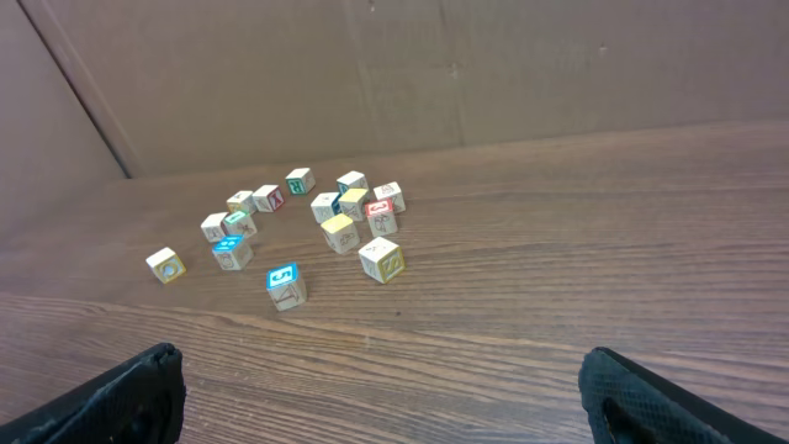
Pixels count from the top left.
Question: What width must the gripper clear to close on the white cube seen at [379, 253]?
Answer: Approximately 0.043 m.

